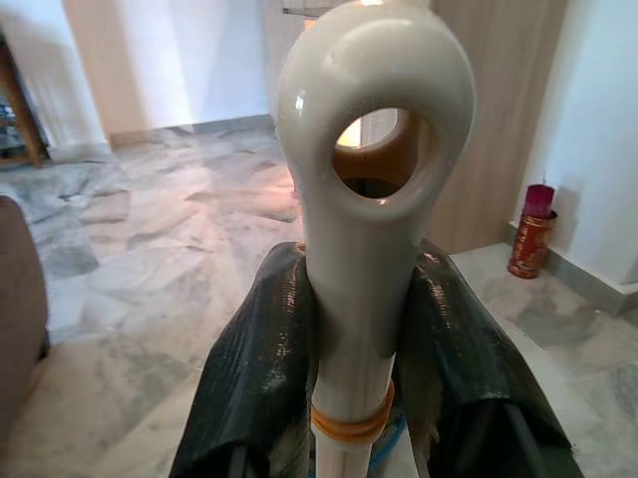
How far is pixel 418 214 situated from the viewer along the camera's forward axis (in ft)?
0.21

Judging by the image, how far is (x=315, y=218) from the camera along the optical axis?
65 millimetres

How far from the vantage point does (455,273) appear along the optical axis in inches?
3.10

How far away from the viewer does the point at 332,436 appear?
10.6 centimetres

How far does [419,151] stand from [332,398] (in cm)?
6.3

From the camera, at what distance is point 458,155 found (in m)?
0.06

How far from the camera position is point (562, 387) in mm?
980

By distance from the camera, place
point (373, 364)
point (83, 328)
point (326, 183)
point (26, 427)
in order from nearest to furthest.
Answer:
point (326, 183) < point (373, 364) < point (26, 427) < point (83, 328)

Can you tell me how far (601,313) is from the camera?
1.19 metres

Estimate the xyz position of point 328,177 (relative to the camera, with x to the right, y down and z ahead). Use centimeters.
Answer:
(0.1, -0.9, 6.1)

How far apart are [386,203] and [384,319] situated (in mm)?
25

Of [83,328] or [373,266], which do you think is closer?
[373,266]

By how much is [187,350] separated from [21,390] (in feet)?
1.21

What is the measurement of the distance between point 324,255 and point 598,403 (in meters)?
1.17

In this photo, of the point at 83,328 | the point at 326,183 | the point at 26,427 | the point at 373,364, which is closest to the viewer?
the point at 326,183

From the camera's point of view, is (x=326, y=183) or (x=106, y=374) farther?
(x=106, y=374)

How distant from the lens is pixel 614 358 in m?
1.04

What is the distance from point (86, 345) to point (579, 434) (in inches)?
49.88

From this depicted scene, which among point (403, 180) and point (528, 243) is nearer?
point (403, 180)

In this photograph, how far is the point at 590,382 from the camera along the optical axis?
98.9 cm

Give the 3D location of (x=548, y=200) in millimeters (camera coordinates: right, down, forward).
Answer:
(689, -109, 1217)

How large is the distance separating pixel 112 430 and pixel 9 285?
0.39 m

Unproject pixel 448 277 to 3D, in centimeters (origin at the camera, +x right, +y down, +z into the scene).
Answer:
(2.4, 0.8, 7.6)
